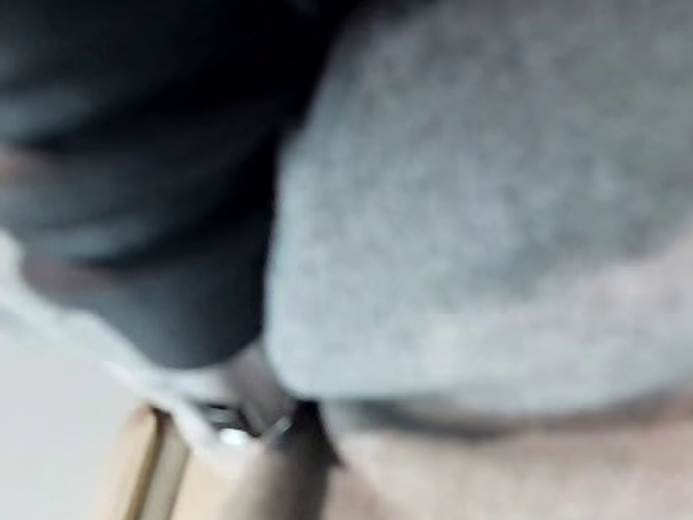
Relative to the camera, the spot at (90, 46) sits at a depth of 4.9 cm.
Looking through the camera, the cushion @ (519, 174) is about 5.6 cm away.
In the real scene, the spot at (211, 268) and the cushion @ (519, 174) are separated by 4.2 cm, point to point.
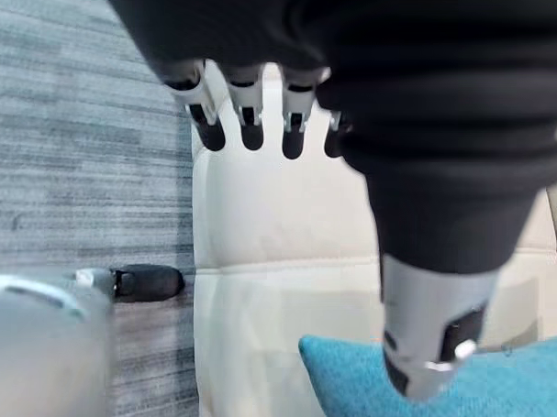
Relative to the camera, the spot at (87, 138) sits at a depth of 57.0 cm.
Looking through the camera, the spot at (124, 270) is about 50.8 cm away.
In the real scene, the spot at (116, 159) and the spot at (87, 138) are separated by 6.5 cm, point to point.
